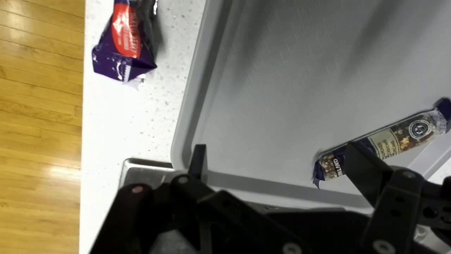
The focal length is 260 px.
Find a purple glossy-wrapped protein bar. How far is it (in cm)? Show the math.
Location: (122, 56)
Edge pixels: (112, 14), (128, 80)
Size in pixels = sqrt((128 - 112)**2 + (80 - 14)**2) = 68 px
Real size ~ 4.9 cm
Distance from the camera = focal length * real size / size in pixels = 260 * 4.9 / 68 = 18.7 cm
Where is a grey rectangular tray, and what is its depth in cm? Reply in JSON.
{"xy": [315, 70], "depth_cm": 23.3}
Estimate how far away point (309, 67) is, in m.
0.231
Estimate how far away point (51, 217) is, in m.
1.623
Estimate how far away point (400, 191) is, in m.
0.095
